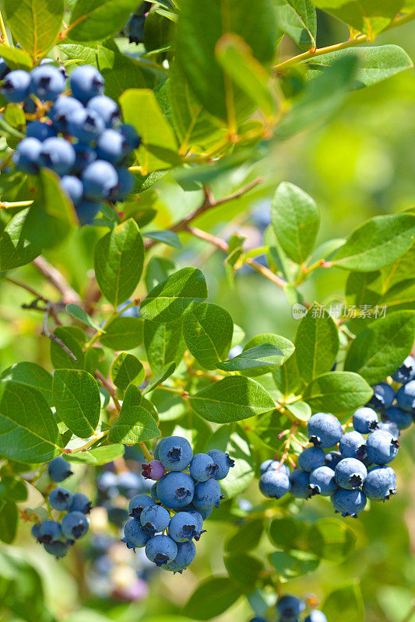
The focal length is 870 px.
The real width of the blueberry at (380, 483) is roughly 1.4cm.
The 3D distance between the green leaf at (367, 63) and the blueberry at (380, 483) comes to 17.4cm.
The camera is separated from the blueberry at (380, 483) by 36.2cm.
